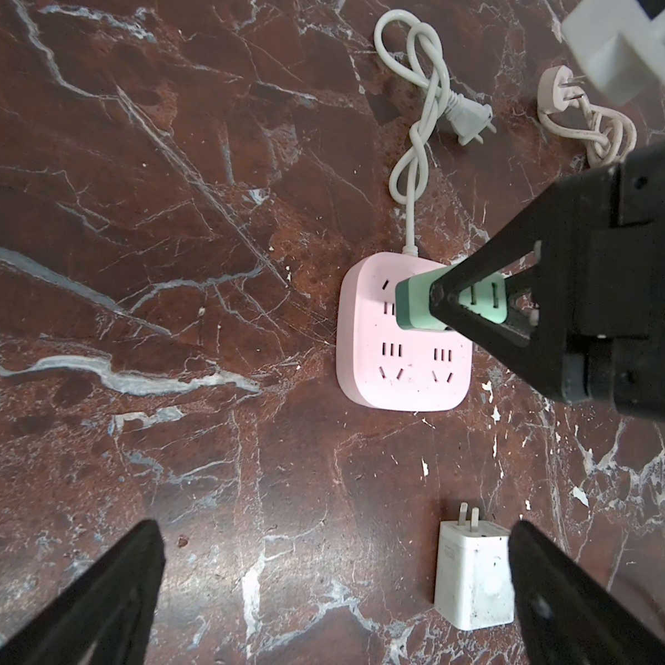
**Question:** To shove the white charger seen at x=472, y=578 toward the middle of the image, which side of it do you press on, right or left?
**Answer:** Right.

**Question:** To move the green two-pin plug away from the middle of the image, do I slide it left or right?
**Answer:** Right.

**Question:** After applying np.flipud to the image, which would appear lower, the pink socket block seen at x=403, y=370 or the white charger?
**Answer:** The pink socket block.

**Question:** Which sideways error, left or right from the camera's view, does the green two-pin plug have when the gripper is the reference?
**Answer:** Right.

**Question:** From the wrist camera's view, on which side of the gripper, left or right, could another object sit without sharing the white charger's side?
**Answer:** Left.

